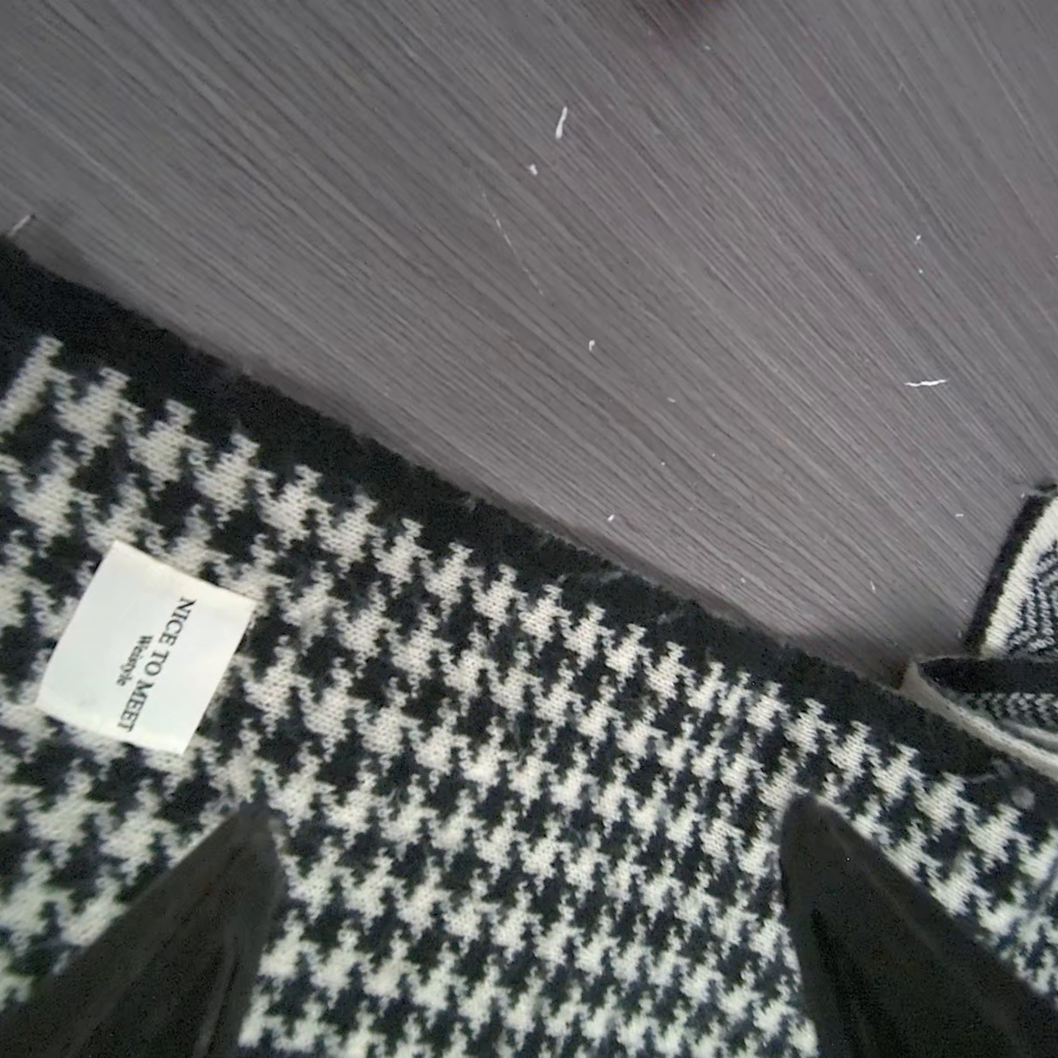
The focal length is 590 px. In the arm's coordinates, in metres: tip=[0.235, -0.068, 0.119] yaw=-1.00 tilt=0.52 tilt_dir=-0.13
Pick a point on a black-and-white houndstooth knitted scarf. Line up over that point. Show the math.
Black-and-white houndstooth knitted scarf: pixel (484, 733)
Where the gripper would land: (405, 651)
Offset right in the image ≈ 0.026 m
Offset up in the image ≈ -0.030 m
Image right, in the arm's axes = (cos(yaw), sin(yaw)) = (cos(-1.00), sin(-1.00)) = (0.540, -0.841)
Image up, in the arm's axes = (-sin(yaw), cos(yaw)) = (0.841, 0.540)
Move = offset right × image right + offset up × image up = 0.026 × (0.540, -0.841) + (-0.030) × (0.841, 0.540) = (-0.011, -0.038) m
New position = tip + move = (0.235, -0.068) + (-0.011, -0.038) = (0.224, -0.106) m
Length of the move = √((-0.011)² + (-0.038)²) = 0.040 m
Already lined up (within 0.02 m)? 0.040 ≥ 0.02, so no
